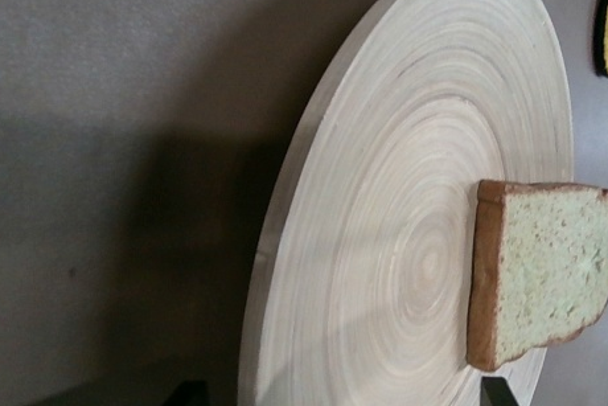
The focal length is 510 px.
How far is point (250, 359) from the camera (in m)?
0.139
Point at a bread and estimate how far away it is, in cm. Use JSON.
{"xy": [546, 237], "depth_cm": 32.8}
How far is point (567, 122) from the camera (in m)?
0.347
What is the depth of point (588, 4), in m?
0.488
